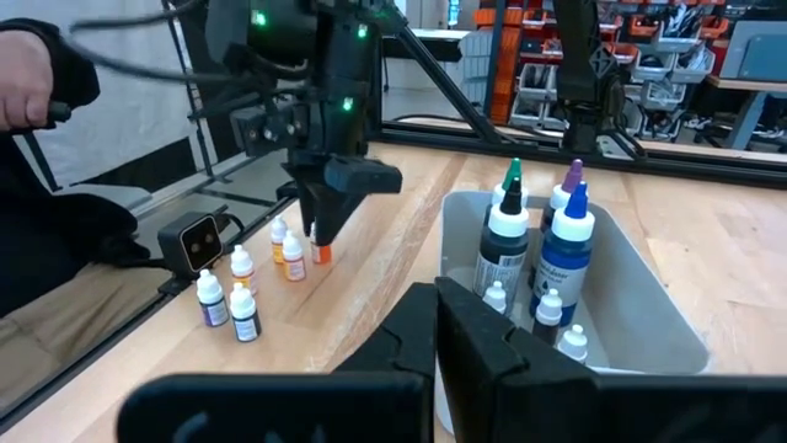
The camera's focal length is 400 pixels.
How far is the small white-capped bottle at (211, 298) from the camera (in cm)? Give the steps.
Actual size ≈ 4.7 cm
Opposite edges: (203, 269), (219, 325)
Size in the image = √((219 − 203)² + (325 − 269)²) = 58 px
Distance from the camera = focal length × actual size / size in the image = 400 × 4.7 / 58 = 32.4 cm
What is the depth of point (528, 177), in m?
0.586
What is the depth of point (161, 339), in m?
0.307
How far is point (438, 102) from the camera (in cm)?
367.4
